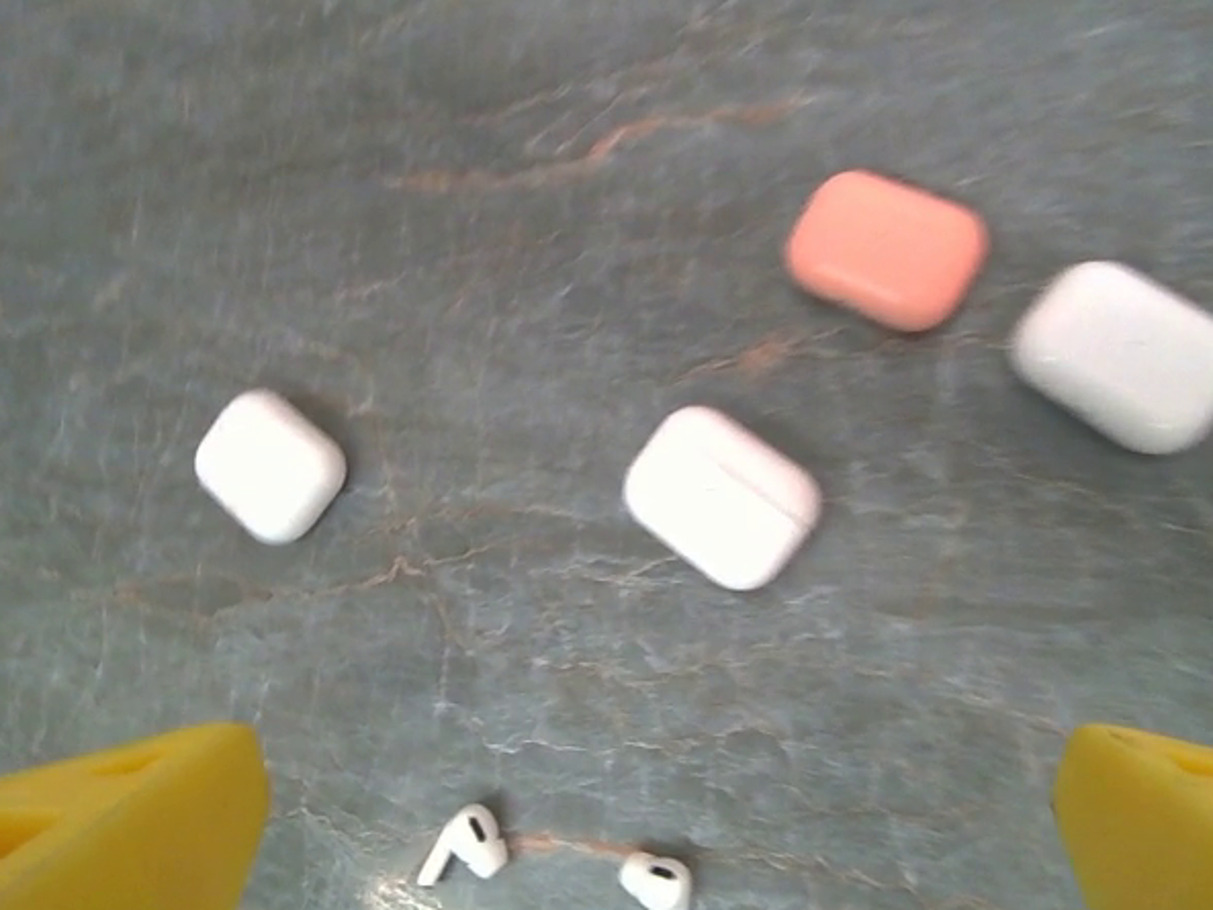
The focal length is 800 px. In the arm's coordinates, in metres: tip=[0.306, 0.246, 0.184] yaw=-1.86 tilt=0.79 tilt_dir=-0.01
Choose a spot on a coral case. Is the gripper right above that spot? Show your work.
Coral case: pixel (888, 248)
Going straight down, the gripper lands at: (801, 727)
Gap right in the image ≈ 0.038 m
Gap up in the image ≈ 0.148 m
Image right, in the arm's axes = (cos(yaw), sin(yaw)) = (cos(-1.86), sin(-1.86)) = (-0.285, -0.958)
Image up, in the arm's axes = (-sin(yaw), cos(yaw)) = (0.958, -0.285)
Move = gap right × image right + gap up × image up = 0.038 × (-0.285, -0.958) + 0.148 × (0.958, -0.285) = (0.131, -0.079) m
Target = tip + move = (0.306, 0.246) + (0.131, -0.079) = (0.437, 0.167) m
Distance to move = √(0.131² + (-0.079)²) = 0.153 m
Lined up (within 0.02 m)? 0.153 ≥ 0.02, so no
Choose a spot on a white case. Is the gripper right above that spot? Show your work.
White case: pixel (725, 493)
Going straight down, the gripper lands at: (801, 727)
Gap right in the image ≈ -0.018 m
Gap up in the image ≈ 0.070 m
Image right, in the arm's axes = (cos(yaw), sin(yaw)) = (cos(-1.86), sin(-1.86)) = (-0.285, -0.958)
Image up, in the arm's axes = (-sin(yaw), cos(yaw)) = (0.958, -0.285)
Move = gap right × image right + gap up × image up = -0.018 × (-0.285, -0.958) + 0.070 × (0.958, -0.285) = (0.072, -0.003) m
Target = tip + move = (0.306, 0.246) + (0.072, -0.003) = (0.378, 0.243) m
Distance to move = √(0.072² + (-0.003)²) = 0.072 m
Lined up (within 0.02 m)? 0.072 ≥ 0.02, so no
